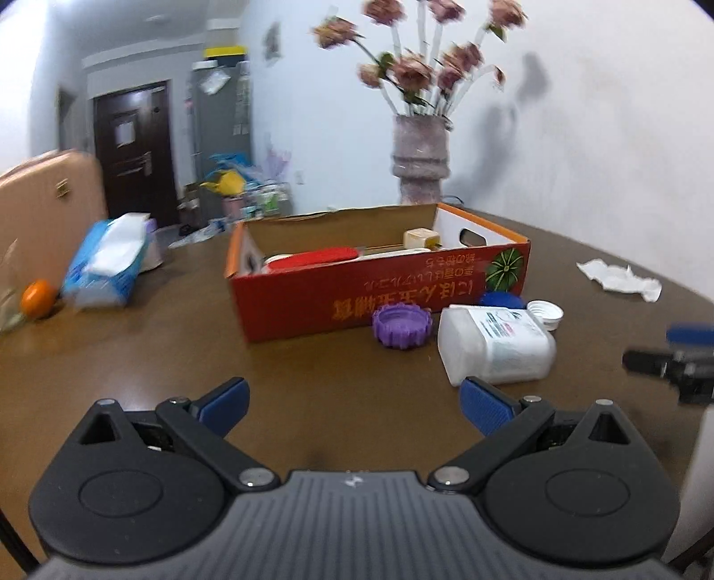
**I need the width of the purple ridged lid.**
approximately 0.054 m

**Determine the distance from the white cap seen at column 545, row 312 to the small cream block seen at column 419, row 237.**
approximately 0.233 m

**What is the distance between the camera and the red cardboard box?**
approximately 0.312 m

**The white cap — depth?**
approximately 0.310 m

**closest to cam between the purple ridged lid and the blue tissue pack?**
the purple ridged lid

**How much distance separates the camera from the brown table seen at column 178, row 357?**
approximately 0.284 m

